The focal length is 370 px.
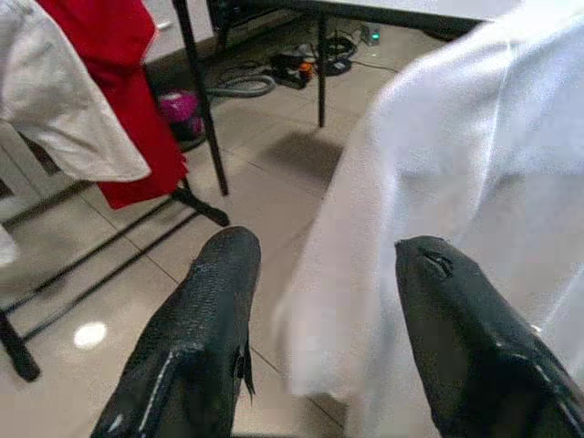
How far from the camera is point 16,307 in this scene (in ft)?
3.385

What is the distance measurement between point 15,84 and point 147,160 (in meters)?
0.307

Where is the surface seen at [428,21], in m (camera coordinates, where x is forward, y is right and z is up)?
(0.494, 0.182, 0.265)

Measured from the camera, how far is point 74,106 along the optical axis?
785 mm

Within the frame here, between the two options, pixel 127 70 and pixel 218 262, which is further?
pixel 127 70

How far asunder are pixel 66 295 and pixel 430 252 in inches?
47.50

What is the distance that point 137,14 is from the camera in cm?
75.9

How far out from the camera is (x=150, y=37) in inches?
30.83

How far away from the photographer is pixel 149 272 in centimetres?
107.2

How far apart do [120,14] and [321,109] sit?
86.5 centimetres

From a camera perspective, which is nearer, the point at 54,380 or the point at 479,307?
the point at 479,307

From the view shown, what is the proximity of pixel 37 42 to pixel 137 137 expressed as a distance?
0.880 ft

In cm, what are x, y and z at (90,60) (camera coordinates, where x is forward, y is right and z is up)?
(77.6, -42.5, 33.2)

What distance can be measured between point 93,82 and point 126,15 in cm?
15.3

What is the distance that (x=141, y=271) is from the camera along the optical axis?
1079 mm

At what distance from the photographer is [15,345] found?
2.999 ft

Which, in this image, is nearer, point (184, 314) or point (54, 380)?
point (184, 314)

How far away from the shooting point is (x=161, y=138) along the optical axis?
0.951 meters

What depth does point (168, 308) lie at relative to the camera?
0.213 feet

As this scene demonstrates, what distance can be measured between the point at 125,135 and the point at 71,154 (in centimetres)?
14.5

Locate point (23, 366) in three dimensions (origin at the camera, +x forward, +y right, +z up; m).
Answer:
(0.878, -0.639, -0.351)
